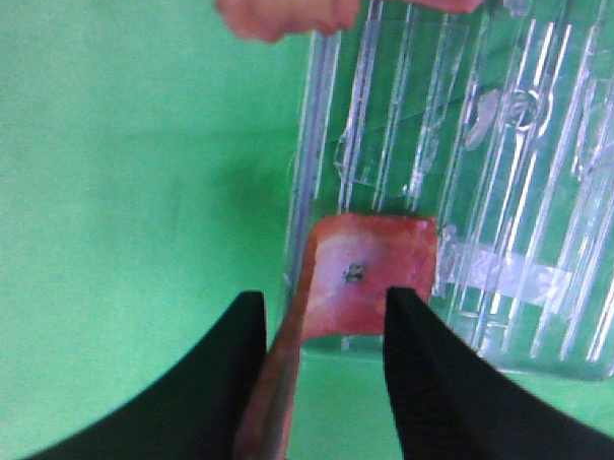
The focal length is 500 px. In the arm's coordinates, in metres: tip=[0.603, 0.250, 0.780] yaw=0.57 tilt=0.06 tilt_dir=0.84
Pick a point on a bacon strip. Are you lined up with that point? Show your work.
Bacon strip: pixel (370, 278)
Going straight down, the gripper lands at: (314, 249)
Gap right in the picture ≈ 0.019 m
Gap up in the picture ≈ -0.011 m
Picture right, in the arm's axes = (cos(yaw), sin(yaw)) = (cos(0.57), sin(0.57)) = (0.842, 0.540)
Picture up, in the arm's axes = (-sin(yaw), cos(yaw)) = (-0.540, 0.842)
Move = gap right × picture right + gap up × picture up = 0.019 × (0.842, 0.540) + (-0.011) × (-0.540, 0.842) = (0.022, 0.001) m
New position = tip + move = (0.603, 0.250) + (0.022, 0.001) = (0.625, 0.251) m
Length of the move = √(0.022² + 0.001²) = 0.022 m
Lined up (within 0.02 m)? 0.022 ≥ 0.02, so no
